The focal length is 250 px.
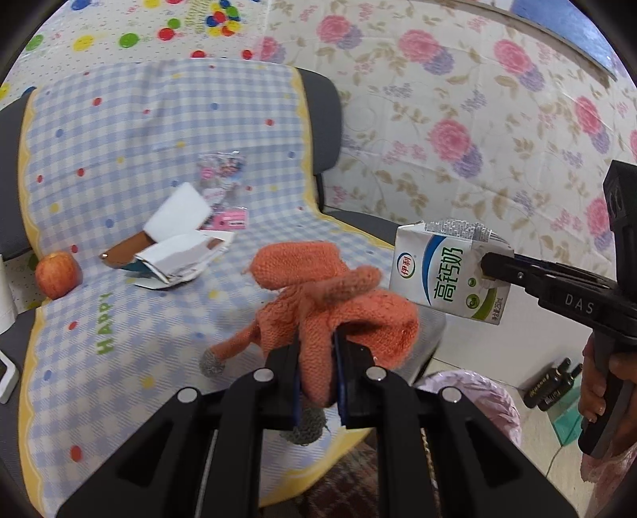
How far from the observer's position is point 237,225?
0.43 m

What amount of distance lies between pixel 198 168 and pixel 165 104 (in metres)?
0.14

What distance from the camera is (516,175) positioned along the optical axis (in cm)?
42.4

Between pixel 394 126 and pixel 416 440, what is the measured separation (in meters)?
0.66

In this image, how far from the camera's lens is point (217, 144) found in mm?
364

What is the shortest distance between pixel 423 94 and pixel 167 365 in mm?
706

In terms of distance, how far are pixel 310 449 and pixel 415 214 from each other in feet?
1.97

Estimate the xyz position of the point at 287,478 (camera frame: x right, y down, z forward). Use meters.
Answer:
(-0.025, 0.168, 0.143)

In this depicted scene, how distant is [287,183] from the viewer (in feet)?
1.61

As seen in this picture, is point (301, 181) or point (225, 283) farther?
point (301, 181)

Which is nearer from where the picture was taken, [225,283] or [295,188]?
[225,283]

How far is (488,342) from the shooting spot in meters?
0.64

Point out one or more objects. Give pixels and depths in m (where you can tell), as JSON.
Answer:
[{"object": "apple", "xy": [56, 275]}, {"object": "white block", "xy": [177, 213], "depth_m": 0.326}, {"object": "checked cloth", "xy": [131, 132], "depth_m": 0.247}, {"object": "brown case", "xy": [126, 249], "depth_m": 0.300}, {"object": "orange knitted glove", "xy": [331, 303], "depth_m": 0.106}, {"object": "clear toy packet", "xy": [223, 179]}]

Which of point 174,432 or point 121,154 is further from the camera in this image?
point 121,154

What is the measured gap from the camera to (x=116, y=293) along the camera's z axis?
23.0 centimetres

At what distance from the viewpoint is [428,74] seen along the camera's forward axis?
42.0 cm

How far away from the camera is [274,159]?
451 millimetres

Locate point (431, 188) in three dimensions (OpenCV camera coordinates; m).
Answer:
(0.293, -0.208, 0.560)
